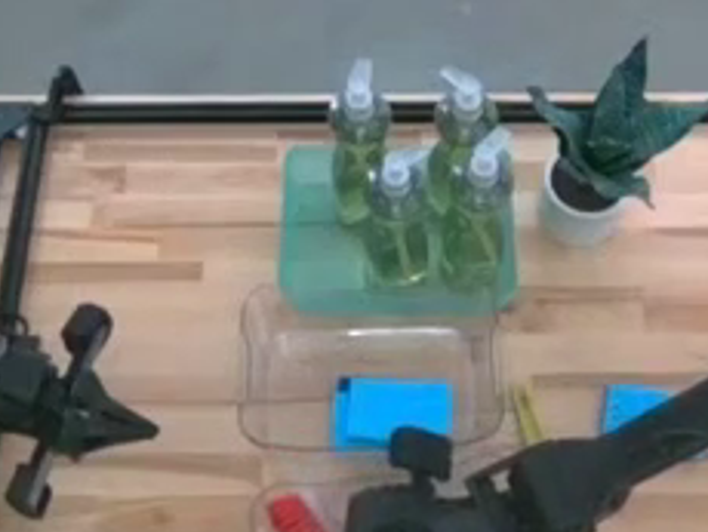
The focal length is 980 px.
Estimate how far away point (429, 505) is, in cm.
81.2
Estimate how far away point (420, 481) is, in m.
0.871
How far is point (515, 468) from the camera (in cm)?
73.2
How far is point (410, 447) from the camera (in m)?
0.866
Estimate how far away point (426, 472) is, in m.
0.866
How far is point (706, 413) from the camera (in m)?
0.676
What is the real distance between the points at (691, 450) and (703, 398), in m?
0.037
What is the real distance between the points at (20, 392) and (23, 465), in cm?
6.8
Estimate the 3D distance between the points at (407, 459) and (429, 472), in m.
0.024
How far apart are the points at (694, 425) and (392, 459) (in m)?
0.288
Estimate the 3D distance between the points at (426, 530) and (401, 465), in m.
0.152
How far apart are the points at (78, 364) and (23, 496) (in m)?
0.129
